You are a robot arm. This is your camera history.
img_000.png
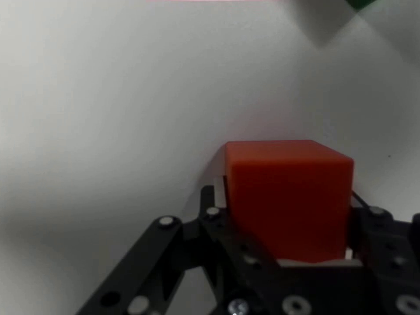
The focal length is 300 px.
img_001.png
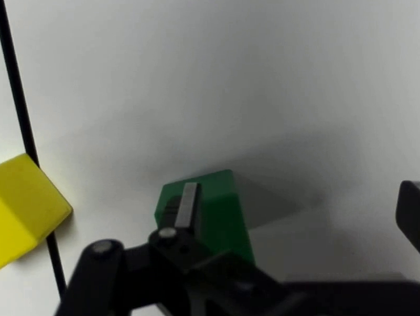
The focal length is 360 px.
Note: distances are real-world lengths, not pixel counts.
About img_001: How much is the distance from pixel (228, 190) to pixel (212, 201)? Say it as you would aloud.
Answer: thirteen millimetres
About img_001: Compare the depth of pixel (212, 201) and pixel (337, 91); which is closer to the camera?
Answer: pixel (212, 201)
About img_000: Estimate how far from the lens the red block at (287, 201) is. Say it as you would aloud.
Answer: one hundred thirty millimetres
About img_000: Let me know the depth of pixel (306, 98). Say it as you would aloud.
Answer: one hundred sixty-nine millimetres
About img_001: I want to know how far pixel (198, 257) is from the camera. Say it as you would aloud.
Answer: one hundred five millimetres
